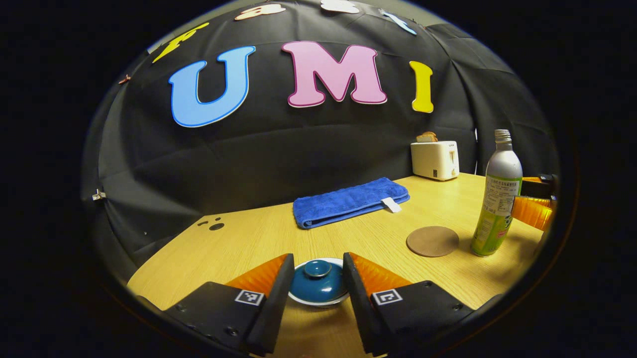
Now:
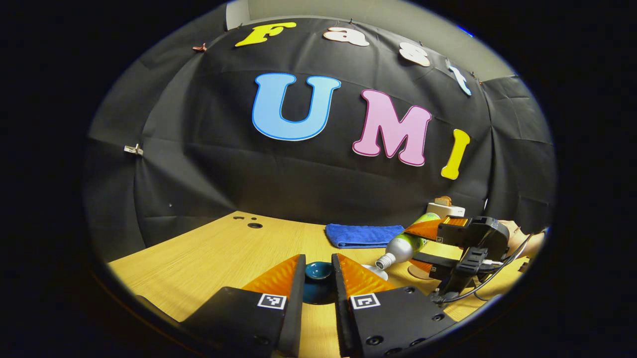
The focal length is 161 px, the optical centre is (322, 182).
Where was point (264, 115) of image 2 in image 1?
[183, 108]
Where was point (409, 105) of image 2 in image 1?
[345, 46]
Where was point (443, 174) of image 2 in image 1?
[415, 108]
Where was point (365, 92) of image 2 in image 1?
[286, 46]
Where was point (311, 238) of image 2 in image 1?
[274, 225]
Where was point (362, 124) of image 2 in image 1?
[291, 76]
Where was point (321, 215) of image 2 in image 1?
[288, 191]
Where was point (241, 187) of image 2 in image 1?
[193, 190]
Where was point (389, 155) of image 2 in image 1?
[338, 98]
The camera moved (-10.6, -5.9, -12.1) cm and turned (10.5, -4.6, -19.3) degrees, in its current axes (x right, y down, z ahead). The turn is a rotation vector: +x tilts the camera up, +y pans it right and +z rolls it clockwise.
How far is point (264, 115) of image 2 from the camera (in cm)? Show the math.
Match in image 1: (183, 108)
Lens distortion: too large to triangulate
Depth by eye ≈ 54.5 cm
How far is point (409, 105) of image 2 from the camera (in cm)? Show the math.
Match in image 1: (345, 46)
Lens distortion: too large to triangulate
Depth by eye ≈ 63.3 cm
